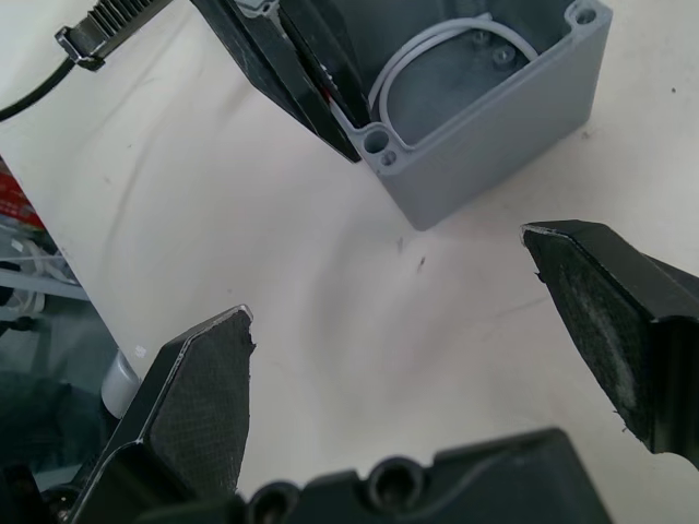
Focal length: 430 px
1. Which of these is closer to the viewer: pixel (447, 286) or pixel (209, 198)?
pixel (447, 286)
2. Looking at this photo, is pixel (163, 430) farther from the camera than pixel (487, 192)? Reply YES or NO.
NO
3. So how far away from us is pixel (294, 370) in this picture? Round it.
approximately 15 centimetres
4. What's the distance from my viewpoint to pixel (271, 278)? Round it.
approximately 17 centimetres
